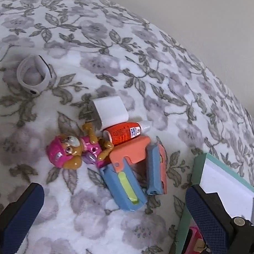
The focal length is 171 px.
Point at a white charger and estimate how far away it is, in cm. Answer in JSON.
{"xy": [110, 111], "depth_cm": 22.2}
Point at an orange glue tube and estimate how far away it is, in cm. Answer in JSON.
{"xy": [123, 131], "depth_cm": 22.4}
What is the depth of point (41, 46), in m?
0.250
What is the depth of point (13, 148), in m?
0.182
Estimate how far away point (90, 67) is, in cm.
26.8
